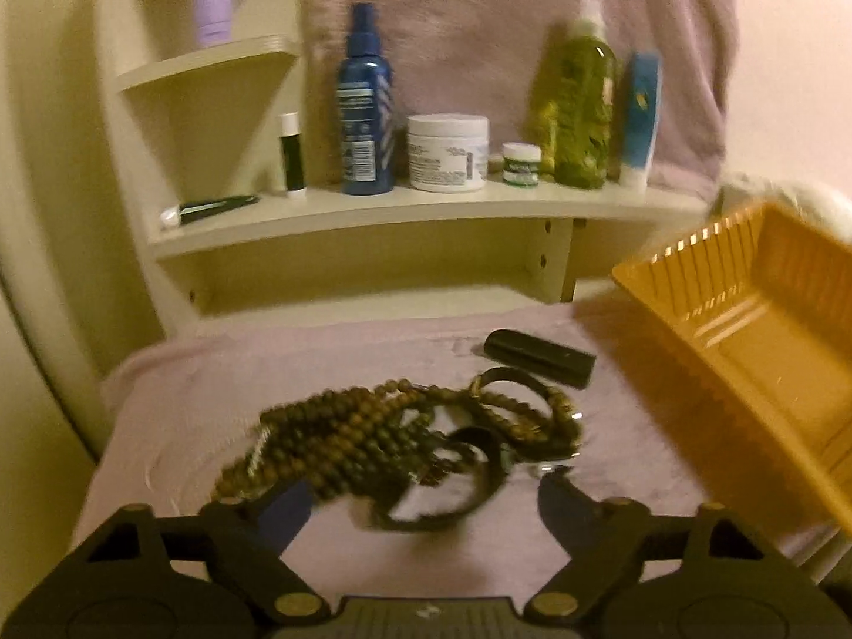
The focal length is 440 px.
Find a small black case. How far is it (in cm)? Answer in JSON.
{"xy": [539, 356], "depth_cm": 28.1}
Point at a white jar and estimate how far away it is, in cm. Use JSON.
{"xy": [448, 153], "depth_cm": 28.7}
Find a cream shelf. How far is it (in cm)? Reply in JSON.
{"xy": [427, 212], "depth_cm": 29.0}
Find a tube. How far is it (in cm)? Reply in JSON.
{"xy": [642, 118], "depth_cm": 31.5}
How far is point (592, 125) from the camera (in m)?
0.30
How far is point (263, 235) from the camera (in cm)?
27.7
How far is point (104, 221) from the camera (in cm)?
31.8
